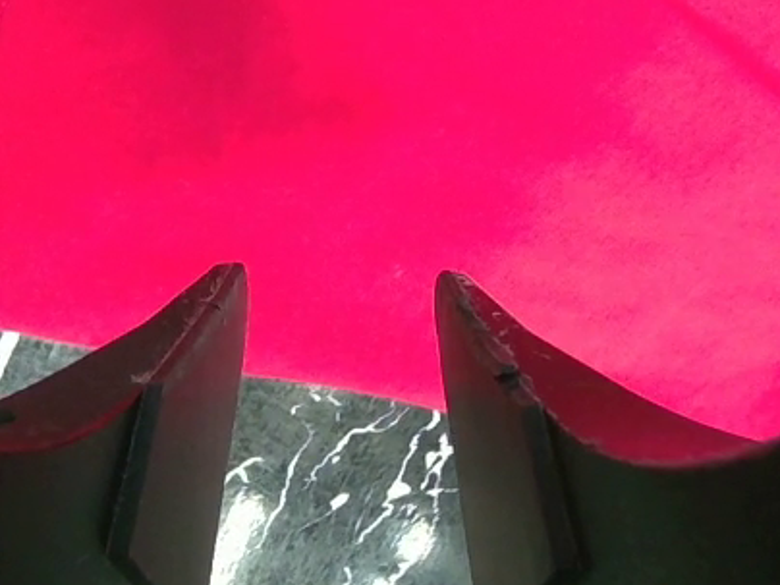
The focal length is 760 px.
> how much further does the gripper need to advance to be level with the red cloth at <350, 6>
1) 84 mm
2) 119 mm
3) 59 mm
3)
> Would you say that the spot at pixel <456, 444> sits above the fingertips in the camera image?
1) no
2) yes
1)
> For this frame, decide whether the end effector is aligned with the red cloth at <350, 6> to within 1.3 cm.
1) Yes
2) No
2)
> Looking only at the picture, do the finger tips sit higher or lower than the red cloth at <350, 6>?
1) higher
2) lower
2)
